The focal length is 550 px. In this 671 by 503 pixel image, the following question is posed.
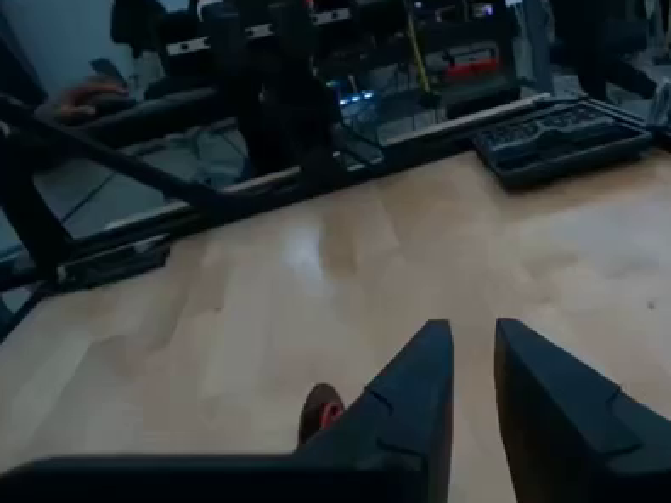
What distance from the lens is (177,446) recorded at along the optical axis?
1.222ft

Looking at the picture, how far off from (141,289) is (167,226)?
0.150 metres

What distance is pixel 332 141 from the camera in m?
0.737

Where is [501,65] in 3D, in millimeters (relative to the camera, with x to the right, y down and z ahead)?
(1006, -1125, 3212)

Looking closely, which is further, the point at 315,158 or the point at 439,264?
the point at 315,158

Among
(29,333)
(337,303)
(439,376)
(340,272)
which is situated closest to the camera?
(439,376)

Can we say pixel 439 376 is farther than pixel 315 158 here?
No

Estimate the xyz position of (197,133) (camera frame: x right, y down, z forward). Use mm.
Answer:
(-273, -240, 1173)

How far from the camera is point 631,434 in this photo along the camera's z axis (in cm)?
5.8

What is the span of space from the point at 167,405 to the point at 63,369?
6.17 inches

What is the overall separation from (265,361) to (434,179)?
1.125 ft

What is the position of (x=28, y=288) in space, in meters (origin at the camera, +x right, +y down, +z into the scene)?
(-0.390, 0.047, 0.774)

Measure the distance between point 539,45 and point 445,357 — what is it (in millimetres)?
3047

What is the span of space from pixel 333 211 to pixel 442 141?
19.2 cm

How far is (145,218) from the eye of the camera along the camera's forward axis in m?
0.818

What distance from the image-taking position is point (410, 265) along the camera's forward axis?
490 mm

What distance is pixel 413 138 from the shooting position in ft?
2.619

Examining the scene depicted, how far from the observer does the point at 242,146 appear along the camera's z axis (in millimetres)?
1190

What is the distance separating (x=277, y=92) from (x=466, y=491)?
1.765 feet

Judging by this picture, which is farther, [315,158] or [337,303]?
[315,158]

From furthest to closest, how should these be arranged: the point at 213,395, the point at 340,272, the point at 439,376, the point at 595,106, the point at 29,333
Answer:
the point at 595,106 → the point at 29,333 → the point at 340,272 → the point at 213,395 → the point at 439,376

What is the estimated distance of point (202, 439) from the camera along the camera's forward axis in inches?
14.53

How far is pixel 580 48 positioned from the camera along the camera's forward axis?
265.6 cm
